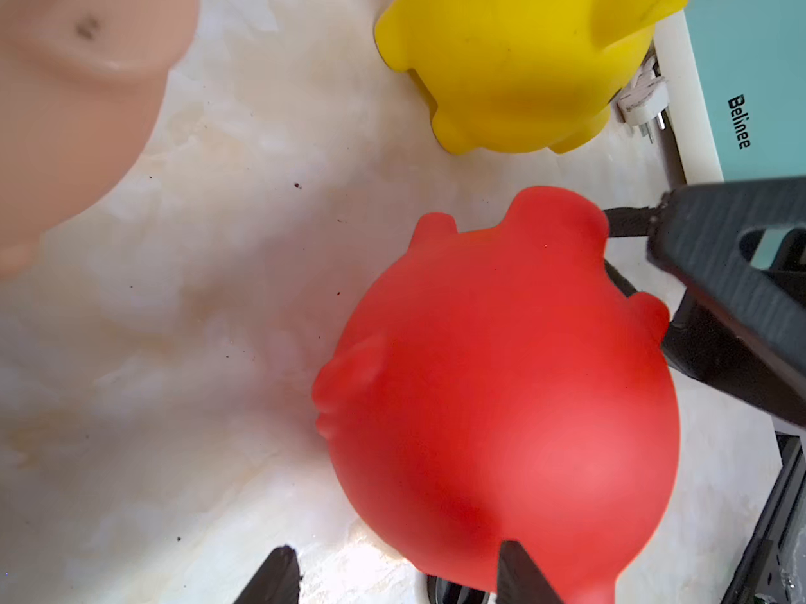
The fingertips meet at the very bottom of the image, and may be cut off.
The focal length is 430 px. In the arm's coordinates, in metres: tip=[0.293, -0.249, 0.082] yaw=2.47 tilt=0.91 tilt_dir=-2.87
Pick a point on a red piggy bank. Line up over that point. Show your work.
Red piggy bank: at (492, 394)
Going straight down, the gripper lands at: (270, 520)
Gap right in the image ≈ 0.017 m
Gap up in the image ≈ 0.035 m
Image right, in the arm's axes = (cos(yaw), sin(yaw)) = (cos(2.47), sin(2.47)) = (-0.783, 0.622)
Image up, in the arm's axes = (-sin(yaw), cos(yaw)) = (-0.622, -0.783)
Move = gap right × image right + gap up × image up = 0.017 × (-0.783, 0.622) + 0.035 × (-0.622, -0.783) = (-0.035, -0.017) m
Target = tip + move = (0.293, -0.249) + (-0.035, -0.017) = (0.258, -0.266) m
Length of the move = √((-0.035)² + (-0.017)²) = 0.039 m
Already lined up (within 0.02 m)? 0.039 ≥ 0.02, so no
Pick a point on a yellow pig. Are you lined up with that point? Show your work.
Yellow pig: at (523, 38)
Going straight down, the gripper lands at: (270, 520)
Gap right in the image ≈ 0.063 m
Gap up in the image ≈ 0.166 m
Image right, in the arm's axes = (cos(yaw), sin(yaw)) = (cos(2.47), sin(2.47)) = (-0.783, 0.622)
Image up, in the arm's axes = (-sin(yaw), cos(yaw)) = (-0.622, -0.783)
Move = gap right × image right + gap up × image up = 0.063 × (-0.783, 0.622) + 0.166 × (-0.622, -0.783) = (-0.153, -0.091) m
Target = tip + move = (0.293, -0.249) + (-0.153, -0.091) = (0.140, -0.340) m
Length of the move = √((-0.153)² + (-0.091)²) = 0.178 m
Lined up (within 0.02 m)? 0.178 ≥ 0.02, so no
